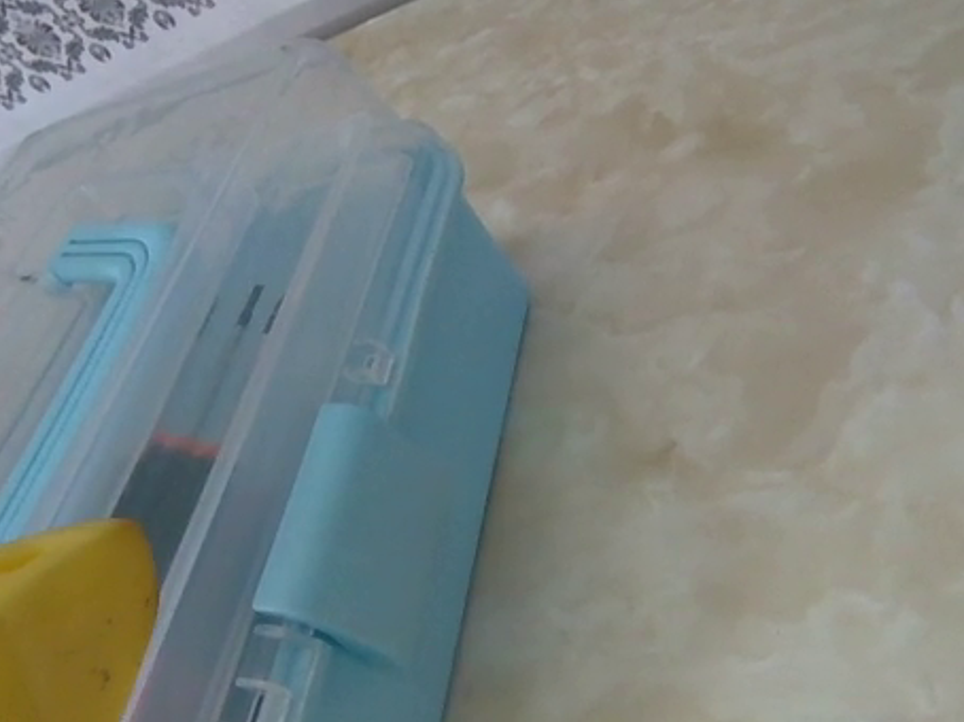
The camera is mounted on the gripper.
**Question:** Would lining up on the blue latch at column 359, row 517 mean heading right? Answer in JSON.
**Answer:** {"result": false}

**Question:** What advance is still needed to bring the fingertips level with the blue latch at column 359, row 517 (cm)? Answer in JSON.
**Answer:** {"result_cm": 7.5}

